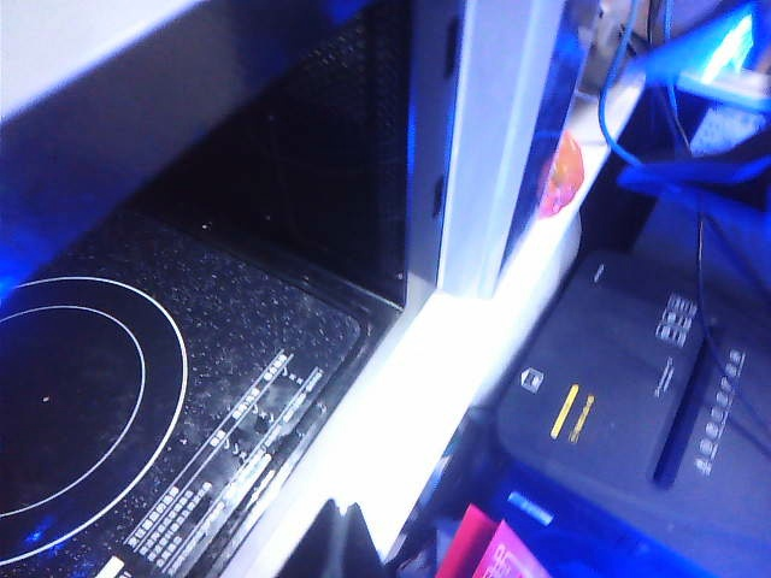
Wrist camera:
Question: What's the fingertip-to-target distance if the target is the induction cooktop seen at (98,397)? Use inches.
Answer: ~8.7 in.

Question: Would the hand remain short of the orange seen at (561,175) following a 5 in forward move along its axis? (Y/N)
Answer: Y.

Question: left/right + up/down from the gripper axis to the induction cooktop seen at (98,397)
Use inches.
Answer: 5.4 in to the left / 3.8 in down.

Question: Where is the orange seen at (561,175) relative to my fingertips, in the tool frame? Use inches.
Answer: 4.9 in to the right / 1.5 in down / 12.6 in forward.

